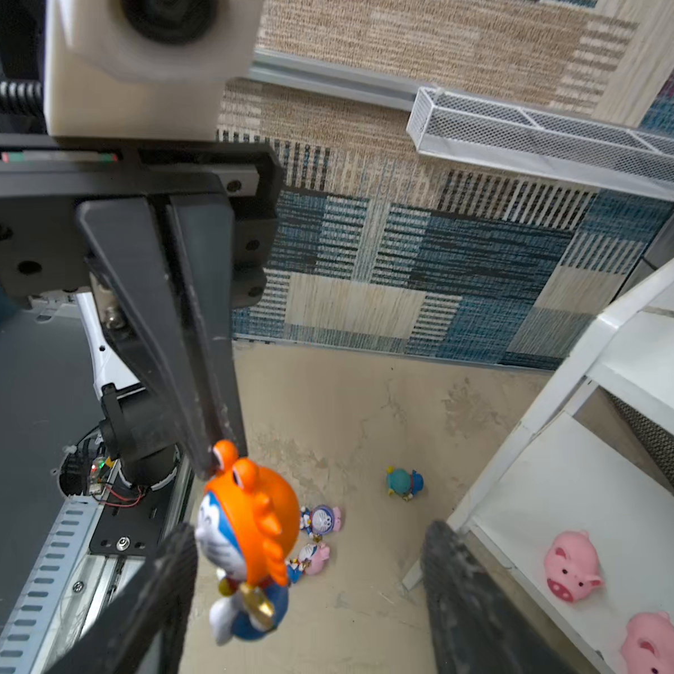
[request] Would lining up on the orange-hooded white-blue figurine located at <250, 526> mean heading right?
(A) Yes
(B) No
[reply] B
